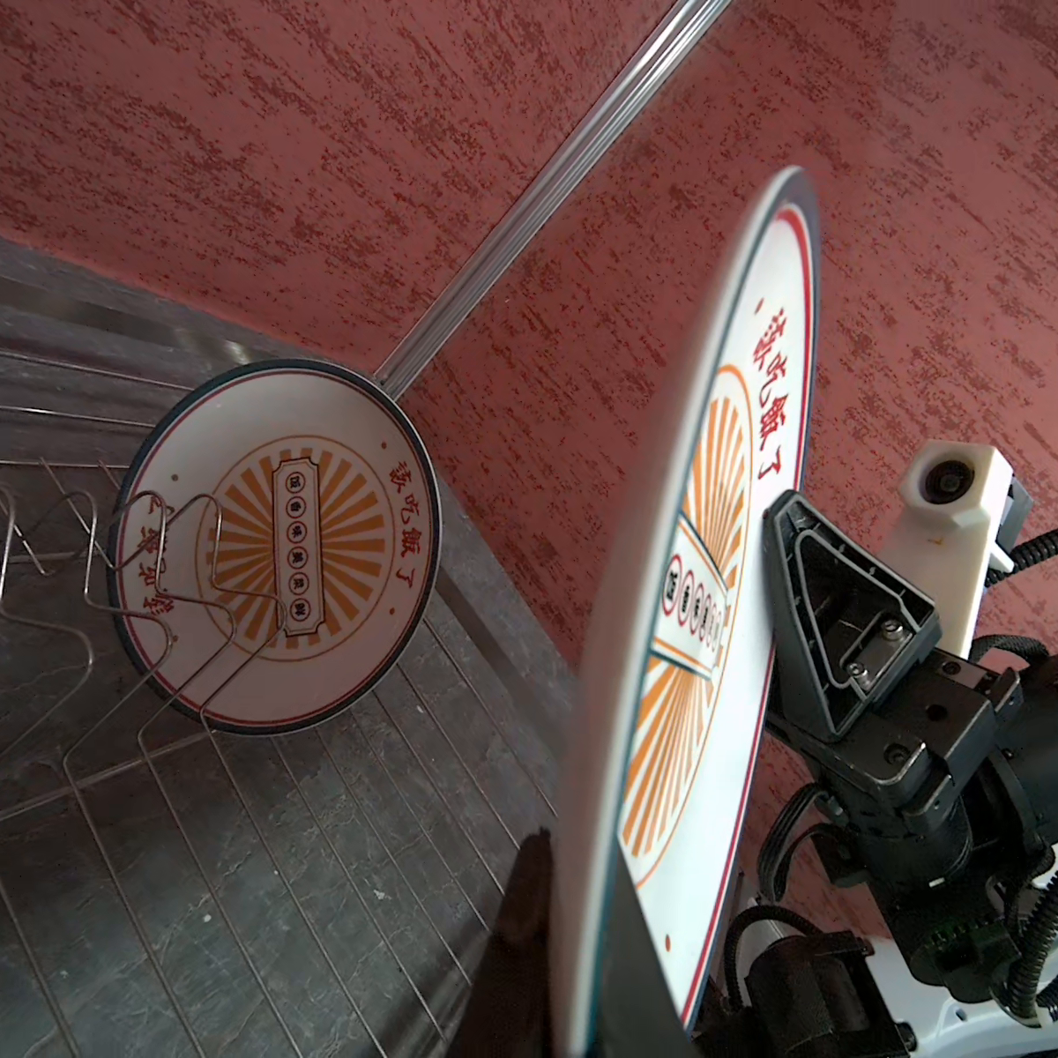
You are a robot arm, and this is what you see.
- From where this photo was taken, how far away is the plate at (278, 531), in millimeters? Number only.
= 315
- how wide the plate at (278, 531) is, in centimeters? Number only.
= 17.6
